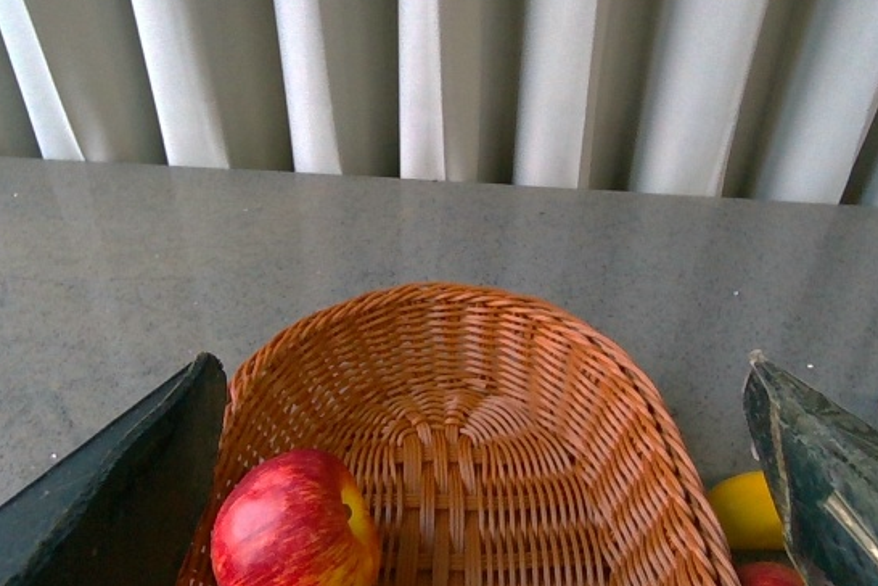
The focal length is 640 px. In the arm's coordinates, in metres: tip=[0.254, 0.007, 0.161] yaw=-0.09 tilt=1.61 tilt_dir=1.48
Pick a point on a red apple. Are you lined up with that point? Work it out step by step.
Red apple: pixel (291, 536)
Spot straight below the gripper: below the picture
Offset right in the picture ≈ -0.055 m
Offset up in the picture ≈ 0.085 m
Picture right, in the arm's axes = (cos(yaw), sin(yaw)) = (cos(-0.09), sin(-0.09)) = (0.996, -0.090)
Picture up, in the arm's axes = (-sin(yaw), cos(yaw)) = (0.090, 0.996)
Move = offset right · picture right + offset up · picture up = -0.055 · (0.996, -0.090) + 0.085 · (0.090, 0.996) = (-0.047, 0.090) m
New position = tip + move = (0.254, 0.007) + (-0.047, 0.090) = (0.207, 0.097) m
Distance to move = √((-0.047)² + 0.090²) = 0.102 m
Lined up (within 0.02 m)? 0.102 ≥ 0.02, so no
